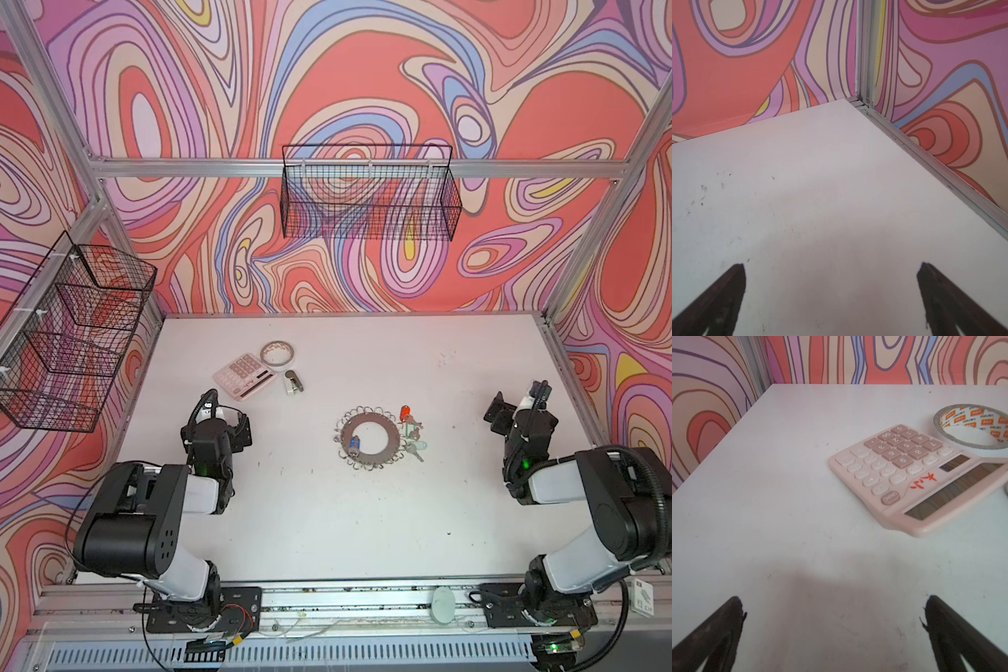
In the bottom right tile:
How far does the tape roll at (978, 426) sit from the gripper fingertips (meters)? about 0.288 m
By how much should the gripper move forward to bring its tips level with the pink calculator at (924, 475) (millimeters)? about 107 mm
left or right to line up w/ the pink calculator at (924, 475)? right
